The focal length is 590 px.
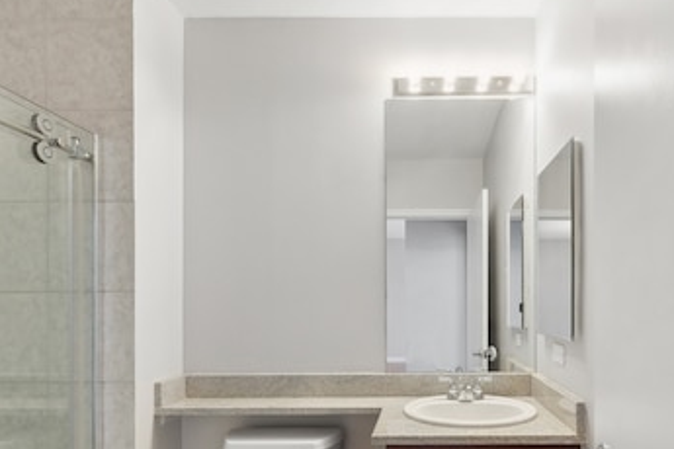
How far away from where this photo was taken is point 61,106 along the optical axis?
2.43 meters

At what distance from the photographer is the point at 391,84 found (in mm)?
2693

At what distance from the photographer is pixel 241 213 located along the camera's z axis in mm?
2726

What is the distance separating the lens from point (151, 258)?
245 cm

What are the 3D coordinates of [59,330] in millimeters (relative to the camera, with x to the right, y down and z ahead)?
(-964, 389, 2214)

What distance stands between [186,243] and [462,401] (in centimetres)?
139

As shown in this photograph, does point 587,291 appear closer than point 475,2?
Yes

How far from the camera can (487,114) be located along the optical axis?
8.69ft

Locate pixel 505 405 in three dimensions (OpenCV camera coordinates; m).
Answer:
(0.66, 0.71, 2.20)

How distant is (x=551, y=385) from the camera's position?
6.76 feet

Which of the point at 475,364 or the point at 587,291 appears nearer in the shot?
the point at 587,291

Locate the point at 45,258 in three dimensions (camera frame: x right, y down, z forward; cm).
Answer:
(-99, 13, 220)

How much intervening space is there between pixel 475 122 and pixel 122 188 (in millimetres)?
1478

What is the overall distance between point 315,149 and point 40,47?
1078mm

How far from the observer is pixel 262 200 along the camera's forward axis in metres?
2.72

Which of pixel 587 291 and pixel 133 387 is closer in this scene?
pixel 587 291

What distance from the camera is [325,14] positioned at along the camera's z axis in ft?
9.01

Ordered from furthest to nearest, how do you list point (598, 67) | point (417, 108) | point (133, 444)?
point (417, 108) > point (133, 444) > point (598, 67)

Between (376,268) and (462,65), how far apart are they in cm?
98

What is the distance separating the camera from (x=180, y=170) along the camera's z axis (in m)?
2.76

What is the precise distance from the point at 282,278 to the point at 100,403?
862mm

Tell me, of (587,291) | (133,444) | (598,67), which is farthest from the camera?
(133,444)

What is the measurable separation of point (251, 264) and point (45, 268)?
0.80 meters
